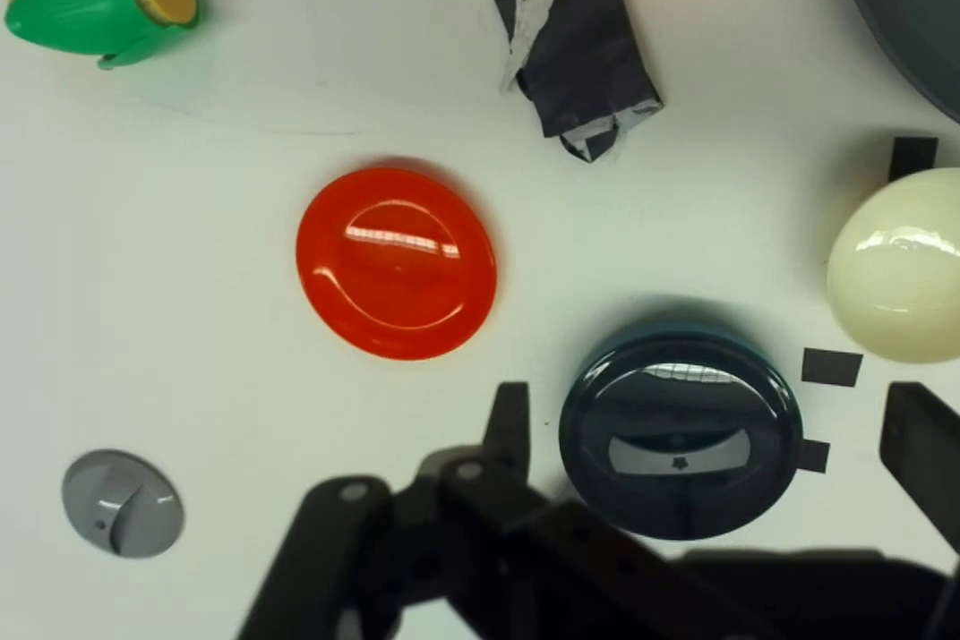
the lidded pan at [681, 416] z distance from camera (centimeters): 30.6
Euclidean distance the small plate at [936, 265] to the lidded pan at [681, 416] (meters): 0.134
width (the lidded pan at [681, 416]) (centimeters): 11.4
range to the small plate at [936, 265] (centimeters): 29.8
